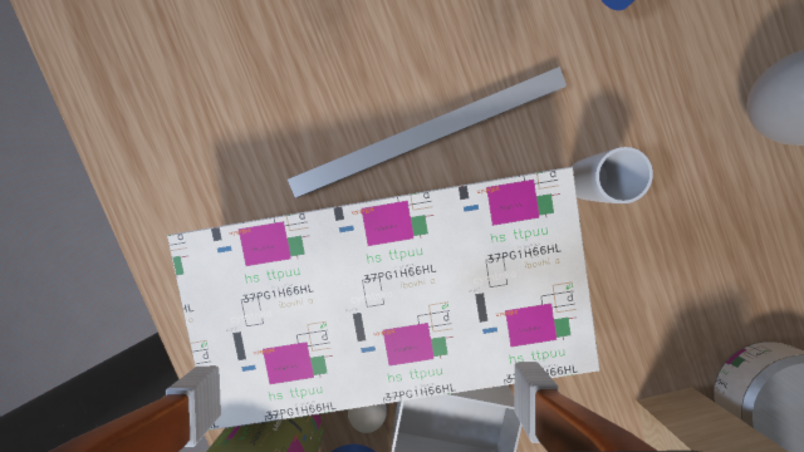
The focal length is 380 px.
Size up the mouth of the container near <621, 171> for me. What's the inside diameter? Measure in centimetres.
3
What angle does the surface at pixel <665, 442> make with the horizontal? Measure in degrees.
90
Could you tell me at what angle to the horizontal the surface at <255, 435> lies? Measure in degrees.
90
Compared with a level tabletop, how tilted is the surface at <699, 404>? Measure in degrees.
90
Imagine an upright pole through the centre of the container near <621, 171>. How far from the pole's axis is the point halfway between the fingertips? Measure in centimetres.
18
